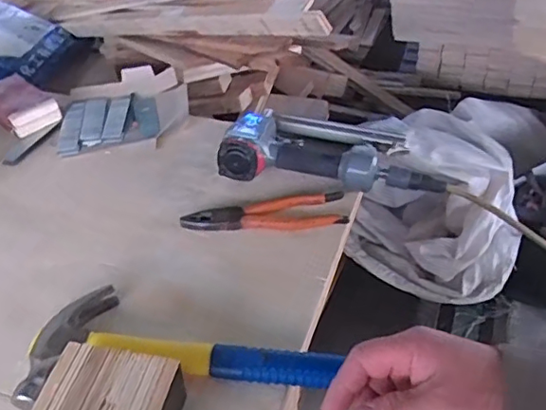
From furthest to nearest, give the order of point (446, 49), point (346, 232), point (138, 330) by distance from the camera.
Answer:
point (446, 49), point (346, 232), point (138, 330)

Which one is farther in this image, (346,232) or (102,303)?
(346,232)

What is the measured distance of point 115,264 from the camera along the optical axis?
0.648m

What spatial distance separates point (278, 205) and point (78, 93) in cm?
43.9

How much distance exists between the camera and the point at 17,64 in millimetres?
1431

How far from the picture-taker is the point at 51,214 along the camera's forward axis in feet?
2.339

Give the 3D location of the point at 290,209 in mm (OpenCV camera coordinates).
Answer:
(21, 5, 695)

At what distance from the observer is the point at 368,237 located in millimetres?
1263

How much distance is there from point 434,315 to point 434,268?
0.131m

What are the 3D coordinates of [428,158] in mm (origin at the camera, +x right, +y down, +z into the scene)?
(285, -86, 1044)

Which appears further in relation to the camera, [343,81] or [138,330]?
[343,81]

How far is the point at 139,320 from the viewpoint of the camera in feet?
1.945

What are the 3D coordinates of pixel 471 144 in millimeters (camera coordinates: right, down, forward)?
(383, -116, 1103)

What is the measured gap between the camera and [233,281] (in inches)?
24.68

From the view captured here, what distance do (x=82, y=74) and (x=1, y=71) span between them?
217 millimetres

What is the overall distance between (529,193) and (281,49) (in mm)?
615

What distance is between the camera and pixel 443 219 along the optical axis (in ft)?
3.719

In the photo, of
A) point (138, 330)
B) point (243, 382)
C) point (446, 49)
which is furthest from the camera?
point (446, 49)

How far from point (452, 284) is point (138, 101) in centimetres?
68.3

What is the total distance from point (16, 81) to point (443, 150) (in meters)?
0.741

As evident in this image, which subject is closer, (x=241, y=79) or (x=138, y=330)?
(x=138, y=330)

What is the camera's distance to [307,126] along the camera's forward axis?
0.810 meters

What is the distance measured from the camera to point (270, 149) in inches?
28.52
